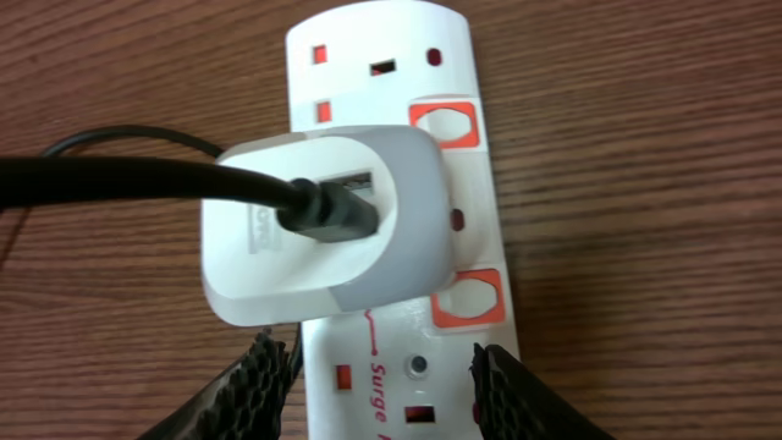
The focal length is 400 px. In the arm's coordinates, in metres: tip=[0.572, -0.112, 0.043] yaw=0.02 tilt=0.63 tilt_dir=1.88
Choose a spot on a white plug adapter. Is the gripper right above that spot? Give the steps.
White plug adapter: at (290, 278)
Spot straight below the gripper: (402, 349)
Error right in the image ≈ -0.021 m
Error up in the image ≈ 0.020 m
Image right, in the arm's axes = (cos(yaw), sin(yaw)) = (cos(0.02), sin(0.02)) = (1.000, 0.020)
Image up, in the arm's axes = (-sin(yaw), cos(yaw)) = (-0.020, 1.000)
Move = error right × image right + error up × image up = -0.021 × (1.000, 0.020) + 0.020 × (-0.020, 1.000) = (-0.021, 0.020) m
New position = tip + move = (0.572, -0.112) + (-0.021, 0.020) = (0.551, -0.092) m
Length of the move = √((-0.021)² + 0.020²) = 0.029 m
Lined up (within 0.02 m)? 0.029 ≥ 0.02, so no
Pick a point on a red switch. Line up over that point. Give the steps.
Red switch: at (471, 300)
Spot straight below the gripper: (402, 349)
Error right in the image ≈ 0.020 m
Error up in the image ≈ 0.015 m
Image right, in the arm's axes = (cos(yaw), sin(yaw)) = (cos(0.02), sin(0.02)) = (1.000, 0.020)
Image up, in the arm's axes = (-sin(yaw), cos(yaw)) = (-0.020, 1.000)
Move = error right × image right + error up × image up = 0.020 × (1.000, 0.020) + 0.015 × (-0.020, 1.000) = (0.020, 0.015) m
New position = tip + move = (0.572, -0.112) + (0.020, 0.015) = (0.592, -0.097) m
Length of the move = √(0.020² + 0.015²) = 0.025 m
Already lined up (within 0.02 m)? 0.025 ≥ 0.02, so no
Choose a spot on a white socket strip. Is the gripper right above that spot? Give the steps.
White socket strip: at (390, 49)
Spot straight below the gripper: (402, 349)
Error right in the image ≈ -0.003 m
Error up in the image ≈ 0.096 m
Image right, in the arm's axes = (cos(yaw), sin(yaw)) = (cos(0.02), sin(0.02)) = (1.000, 0.020)
Image up, in the arm's axes = (-sin(yaw), cos(yaw)) = (-0.020, 1.000)
Move = error right × image right + error up × image up = -0.003 × (1.000, 0.020) + 0.096 × (-0.020, 1.000) = (-0.005, 0.096) m
New position = tip + move = (0.572, -0.112) + (-0.005, 0.096) = (0.567, -0.016) m
Length of the move = √((-0.005)² + 0.096²) = 0.096 m
Lined up (within 0.02 m)? 0.096 ≥ 0.02, so no
